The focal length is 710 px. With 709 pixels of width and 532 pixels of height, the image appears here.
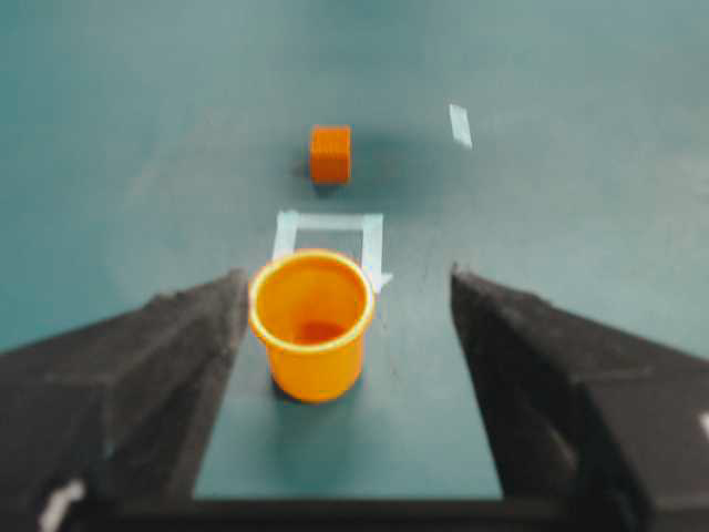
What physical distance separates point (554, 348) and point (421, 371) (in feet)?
0.850

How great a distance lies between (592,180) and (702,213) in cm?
6.8

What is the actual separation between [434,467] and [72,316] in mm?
206

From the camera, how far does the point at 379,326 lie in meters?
0.371

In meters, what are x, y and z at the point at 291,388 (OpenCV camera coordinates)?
(-0.024, 0.060, 0.334)

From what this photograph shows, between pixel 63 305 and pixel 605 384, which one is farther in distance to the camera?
pixel 63 305

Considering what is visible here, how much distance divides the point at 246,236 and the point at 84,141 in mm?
151

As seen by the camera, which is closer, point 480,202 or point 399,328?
point 399,328

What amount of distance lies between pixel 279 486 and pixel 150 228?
0.185 m

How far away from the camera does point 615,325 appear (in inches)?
14.54

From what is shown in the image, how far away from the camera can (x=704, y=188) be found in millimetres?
441

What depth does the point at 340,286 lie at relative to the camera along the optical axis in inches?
13.53

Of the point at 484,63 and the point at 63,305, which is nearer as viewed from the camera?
the point at 63,305

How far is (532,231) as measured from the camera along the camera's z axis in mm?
417

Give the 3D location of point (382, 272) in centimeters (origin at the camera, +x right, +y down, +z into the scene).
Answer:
(2.3, 0.6, 39.7)

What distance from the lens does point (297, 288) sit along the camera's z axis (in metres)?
0.346

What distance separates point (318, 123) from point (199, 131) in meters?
0.082

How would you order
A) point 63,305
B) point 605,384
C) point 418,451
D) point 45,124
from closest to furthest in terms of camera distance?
point 605,384, point 418,451, point 63,305, point 45,124

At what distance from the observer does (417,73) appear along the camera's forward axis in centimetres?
53.2

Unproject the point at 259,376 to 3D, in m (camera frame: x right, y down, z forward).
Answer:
(-0.041, 0.057, 0.350)

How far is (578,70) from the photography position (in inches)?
21.00

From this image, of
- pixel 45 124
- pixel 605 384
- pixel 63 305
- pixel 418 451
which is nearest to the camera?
pixel 605 384

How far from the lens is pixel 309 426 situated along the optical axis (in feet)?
1.086
